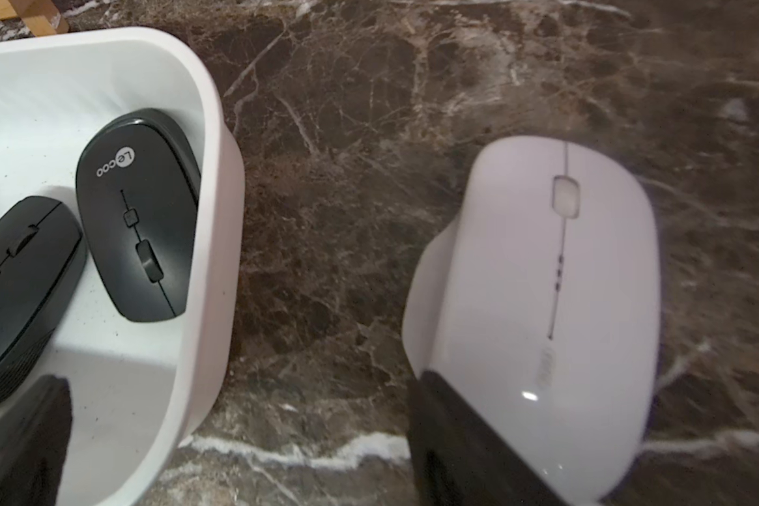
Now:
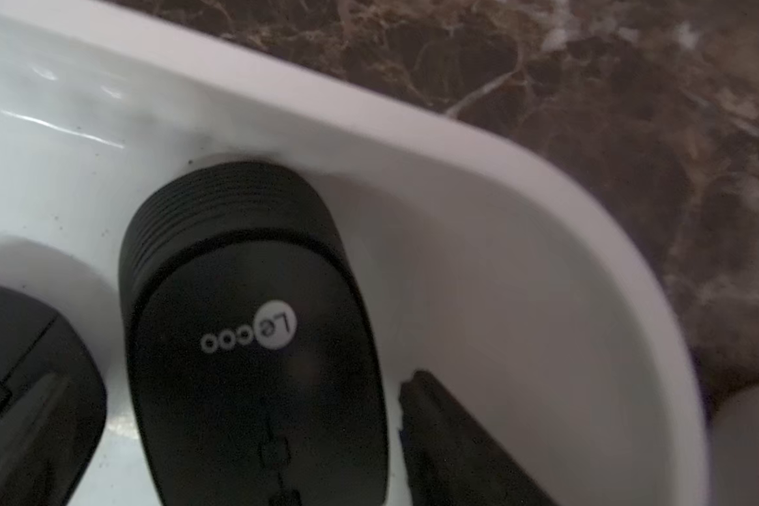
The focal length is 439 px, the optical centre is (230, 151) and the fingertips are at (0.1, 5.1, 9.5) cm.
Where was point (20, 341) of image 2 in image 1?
[43, 211]
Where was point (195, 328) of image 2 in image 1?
[94, 167]
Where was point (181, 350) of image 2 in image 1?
[90, 178]
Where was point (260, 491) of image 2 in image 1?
[129, 241]
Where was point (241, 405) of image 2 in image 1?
[114, 196]
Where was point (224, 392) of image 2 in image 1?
[107, 192]
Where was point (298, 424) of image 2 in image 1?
[141, 202]
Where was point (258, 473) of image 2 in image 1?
[126, 230]
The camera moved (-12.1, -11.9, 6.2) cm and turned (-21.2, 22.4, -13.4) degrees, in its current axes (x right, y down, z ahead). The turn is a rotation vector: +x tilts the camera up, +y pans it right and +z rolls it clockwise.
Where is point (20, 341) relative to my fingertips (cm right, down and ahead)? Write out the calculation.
Same point in image 1: (43, 211)
Lens distortion: small
With the camera's turn undone = (43, 211) rotated by (21.2, -22.4, 13.4) degrees = (-223, -51)
Shift in y = -51 - 341 = -392 px
Pixels from centre = -51 - 151 = -202 px
Depth = (focal length * move down - pixels from centre * move ahead) / shift = (439 * (-11.9) - (-202) * 6.2) / (-392) = (-5224.1 - (-1252.4)) / (-392) = -3971.7 / (-392) = 10.1 cm
Right of the camera ~ -4.8 cm
Down from the camera ~ 4.1 cm
Offset = (right, down, depth) - fingertips = (-4.8, 4.1, 10.1) - (0.1, 5.1, 9.5) = (-4.9, -1.0, 0.6) cm
Would the fingertips close on that exact spot? maybe
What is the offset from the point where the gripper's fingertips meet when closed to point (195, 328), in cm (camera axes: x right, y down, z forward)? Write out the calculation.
Same point in image 1: (94, 167)
Lens distortion: small
With the camera's turn undone = (94, 167) rotated by (21.2, -22.4, 13.4) degrees = (-134, -90)
Shift in y = -90 - 328 = -418 px
Pixels from centre = -90 - 151 = -241 px
Depth = (focal length * move down - pixels from centre * move ahead) / shift = (439 * (-11.9) - (-241) * 6.2) / (-418) = (-5224.1 - (-1494.2)) / (-418) = -3729.9 / (-418) = 8.9 cm
Right of the camera ~ -0.7 cm
Down from the camera ~ 3.4 cm
Offset = (right, down, depth) - fingertips = (-0.7, 3.4, 8.9) - (0.1, 5.1, 9.5) = (-0.8, -1.7, -0.6) cm
Would the fingertips close on that exact spot? maybe
